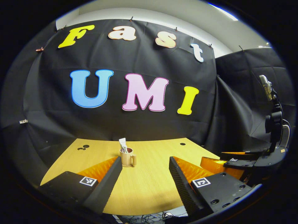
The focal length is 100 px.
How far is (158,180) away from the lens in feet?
1.24

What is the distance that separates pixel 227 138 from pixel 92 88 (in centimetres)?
130.9

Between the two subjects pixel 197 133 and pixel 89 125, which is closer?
pixel 89 125

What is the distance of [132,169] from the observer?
46.1 centimetres

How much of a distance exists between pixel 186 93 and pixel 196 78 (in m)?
0.22

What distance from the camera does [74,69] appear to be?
1.727 ft

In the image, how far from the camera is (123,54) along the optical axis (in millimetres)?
632

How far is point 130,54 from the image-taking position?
651 millimetres

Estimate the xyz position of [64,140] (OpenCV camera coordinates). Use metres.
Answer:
(-0.709, 0.269, 0.579)

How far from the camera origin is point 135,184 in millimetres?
339

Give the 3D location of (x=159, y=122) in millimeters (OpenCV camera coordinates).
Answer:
(90, 101, 848)

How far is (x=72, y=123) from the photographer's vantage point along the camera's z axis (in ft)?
2.02

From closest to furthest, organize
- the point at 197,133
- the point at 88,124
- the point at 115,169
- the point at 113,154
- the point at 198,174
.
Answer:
the point at 198,174 → the point at 115,169 → the point at 113,154 → the point at 88,124 → the point at 197,133

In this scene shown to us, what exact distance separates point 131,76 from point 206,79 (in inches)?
30.96

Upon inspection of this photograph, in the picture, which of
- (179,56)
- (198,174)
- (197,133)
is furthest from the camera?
(197,133)

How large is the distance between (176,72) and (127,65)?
427 millimetres

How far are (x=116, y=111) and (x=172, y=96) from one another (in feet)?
1.58

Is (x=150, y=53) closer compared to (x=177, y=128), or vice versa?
(x=150, y=53)

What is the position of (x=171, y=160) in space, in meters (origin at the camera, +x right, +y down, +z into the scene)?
(0.034, 0.081, 0.128)

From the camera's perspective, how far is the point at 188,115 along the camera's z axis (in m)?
0.92

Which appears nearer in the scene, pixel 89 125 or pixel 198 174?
pixel 198 174

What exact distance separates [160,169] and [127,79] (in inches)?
27.63

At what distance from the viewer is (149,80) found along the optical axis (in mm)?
737
